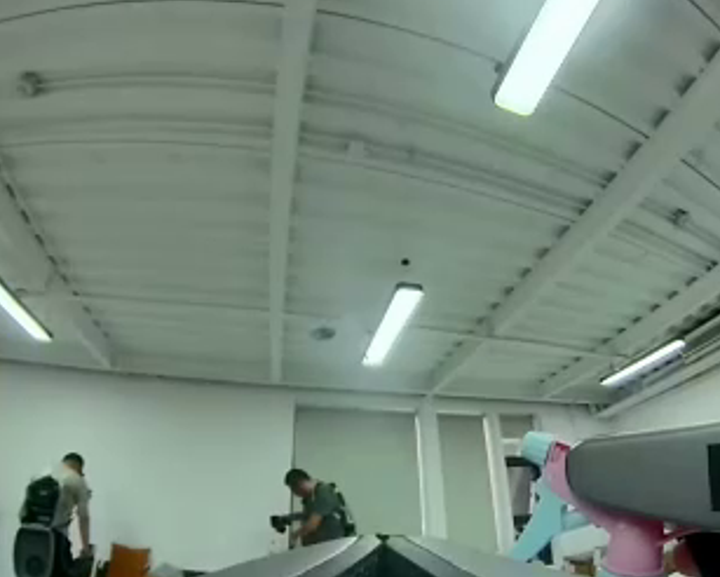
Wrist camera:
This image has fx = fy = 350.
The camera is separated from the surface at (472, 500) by 3.72m.
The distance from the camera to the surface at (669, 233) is 2.15m.
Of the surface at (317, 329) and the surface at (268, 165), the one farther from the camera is the surface at (317, 329).
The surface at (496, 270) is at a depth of 2.61m.
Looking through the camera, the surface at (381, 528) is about 3.38m away.
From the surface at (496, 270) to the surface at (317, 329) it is 1.43m.
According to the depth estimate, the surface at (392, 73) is 1.53m from the camera.
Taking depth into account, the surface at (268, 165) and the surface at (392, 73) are 0.80m apart.
